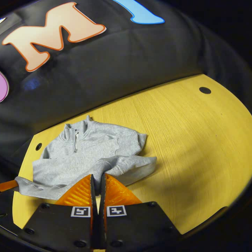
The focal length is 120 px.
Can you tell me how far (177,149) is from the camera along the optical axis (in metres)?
0.282

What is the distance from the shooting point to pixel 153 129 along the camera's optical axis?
354mm

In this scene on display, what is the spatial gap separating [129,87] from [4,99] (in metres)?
0.650

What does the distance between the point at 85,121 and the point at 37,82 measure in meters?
0.302

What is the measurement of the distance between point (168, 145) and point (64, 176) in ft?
1.080

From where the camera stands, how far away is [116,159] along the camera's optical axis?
7.05 inches

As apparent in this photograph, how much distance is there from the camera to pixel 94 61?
353mm

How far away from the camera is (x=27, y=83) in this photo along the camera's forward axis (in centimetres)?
31.9

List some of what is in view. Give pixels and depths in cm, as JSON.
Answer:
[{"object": "sweater", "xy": [87, 154], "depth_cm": 32.5}]

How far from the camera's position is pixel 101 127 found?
1.267 ft

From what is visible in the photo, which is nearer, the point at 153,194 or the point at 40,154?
the point at 153,194

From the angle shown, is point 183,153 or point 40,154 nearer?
point 183,153

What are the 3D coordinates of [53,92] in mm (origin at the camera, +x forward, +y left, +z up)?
(399, 312, 175)

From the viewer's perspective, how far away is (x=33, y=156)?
419mm

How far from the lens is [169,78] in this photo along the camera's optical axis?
0.464 metres

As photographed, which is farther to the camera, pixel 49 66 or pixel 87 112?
pixel 87 112

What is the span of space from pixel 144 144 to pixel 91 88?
1.093ft

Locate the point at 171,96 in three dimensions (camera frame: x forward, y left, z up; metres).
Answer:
(0.432, -0.198, 0.138)
